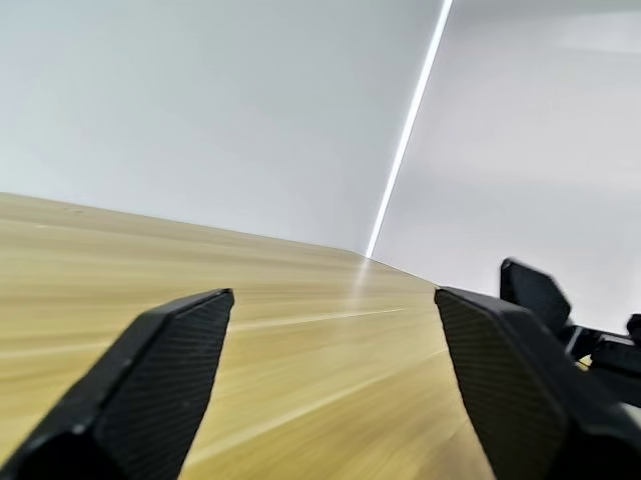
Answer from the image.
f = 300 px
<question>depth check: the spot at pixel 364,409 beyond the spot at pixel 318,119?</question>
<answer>No.</answer>
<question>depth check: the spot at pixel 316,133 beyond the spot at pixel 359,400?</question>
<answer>Yes.</answer>
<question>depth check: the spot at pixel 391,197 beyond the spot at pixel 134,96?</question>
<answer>Yes.</answer>
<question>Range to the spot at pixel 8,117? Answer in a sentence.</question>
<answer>I'd estimate 38.1 centimeters.</answer>
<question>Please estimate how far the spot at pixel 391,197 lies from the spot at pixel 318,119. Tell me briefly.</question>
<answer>Just about 33.8 centimeters.</answer>
